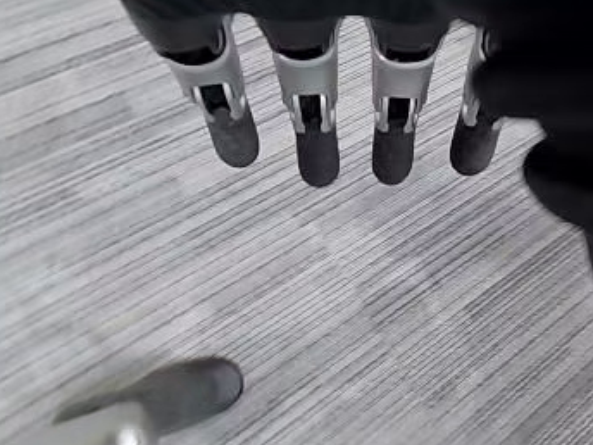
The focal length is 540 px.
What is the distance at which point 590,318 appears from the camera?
24.62 inches

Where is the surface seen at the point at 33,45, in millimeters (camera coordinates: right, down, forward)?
(-258, -174, 570)

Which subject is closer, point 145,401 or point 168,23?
point 168,23

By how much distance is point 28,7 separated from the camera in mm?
578

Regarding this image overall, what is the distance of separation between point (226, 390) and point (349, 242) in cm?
20.0

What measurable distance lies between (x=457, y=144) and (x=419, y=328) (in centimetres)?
44.2

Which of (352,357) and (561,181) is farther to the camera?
(352,357)

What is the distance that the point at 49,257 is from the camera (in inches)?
20.72

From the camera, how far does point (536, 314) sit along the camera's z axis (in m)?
0.613

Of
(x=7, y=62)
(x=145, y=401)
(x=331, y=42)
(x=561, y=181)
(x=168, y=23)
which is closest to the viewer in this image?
(x=561, y=181)

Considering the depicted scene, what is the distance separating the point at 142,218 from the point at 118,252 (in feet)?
0.133

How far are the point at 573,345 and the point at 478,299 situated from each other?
0.132m

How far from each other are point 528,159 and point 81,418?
1.637ft

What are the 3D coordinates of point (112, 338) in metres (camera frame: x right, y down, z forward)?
(-0.170, 0.109, 0.521)

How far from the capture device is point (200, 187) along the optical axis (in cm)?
57.3

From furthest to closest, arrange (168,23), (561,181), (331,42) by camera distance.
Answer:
(331,42) → (168,23) → (561,181)

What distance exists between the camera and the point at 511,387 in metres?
0.585

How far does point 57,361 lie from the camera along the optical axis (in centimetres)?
50.7

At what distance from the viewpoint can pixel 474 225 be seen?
62.8 centimetres

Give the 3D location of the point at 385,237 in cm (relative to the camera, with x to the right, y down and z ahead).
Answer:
(10.1, 1.7, 60.2)

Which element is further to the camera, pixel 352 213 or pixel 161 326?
pixel 352 213

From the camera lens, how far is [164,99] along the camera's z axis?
586mm

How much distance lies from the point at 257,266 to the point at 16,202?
0.230m
